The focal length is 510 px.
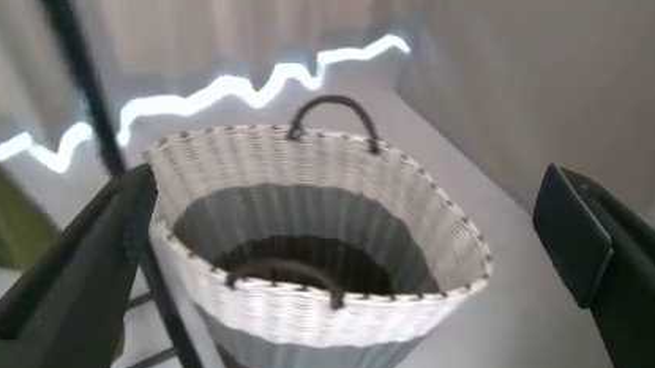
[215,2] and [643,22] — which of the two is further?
[215,2]

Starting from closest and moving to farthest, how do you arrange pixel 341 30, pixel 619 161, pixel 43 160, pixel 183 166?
pixel 183 166, pixel 619 161, pixel 43 160, pixel 341 30

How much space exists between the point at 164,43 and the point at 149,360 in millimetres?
855

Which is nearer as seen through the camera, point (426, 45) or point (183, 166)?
point (183, 166)

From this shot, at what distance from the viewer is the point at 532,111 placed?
1.252 meters

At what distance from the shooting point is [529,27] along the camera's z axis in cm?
120.5

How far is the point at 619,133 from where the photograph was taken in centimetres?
108.4

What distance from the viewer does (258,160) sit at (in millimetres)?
902

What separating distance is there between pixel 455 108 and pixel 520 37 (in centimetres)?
28.9

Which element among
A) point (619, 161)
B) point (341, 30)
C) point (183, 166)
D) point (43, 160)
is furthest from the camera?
point (341, 30)

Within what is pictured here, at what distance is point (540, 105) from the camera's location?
4.036 ft

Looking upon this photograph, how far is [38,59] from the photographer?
126.0 centimetres

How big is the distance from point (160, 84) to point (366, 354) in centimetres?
106.9

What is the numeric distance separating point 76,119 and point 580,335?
1403mm

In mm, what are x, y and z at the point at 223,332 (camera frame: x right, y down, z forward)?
(-161, 229, 783)

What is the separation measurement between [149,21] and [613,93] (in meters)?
1.124

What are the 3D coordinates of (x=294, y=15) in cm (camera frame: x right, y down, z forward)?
(-9.9, -50.8, 153.4)

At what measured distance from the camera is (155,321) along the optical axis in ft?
3.572

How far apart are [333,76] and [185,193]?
90.8 centimetres

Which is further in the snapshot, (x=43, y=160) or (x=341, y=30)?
(x=341, y=30)

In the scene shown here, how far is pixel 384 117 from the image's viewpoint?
1.572 m

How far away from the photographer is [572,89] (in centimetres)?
114.8

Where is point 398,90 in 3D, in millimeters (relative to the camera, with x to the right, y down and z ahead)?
(230, -303, 1665)
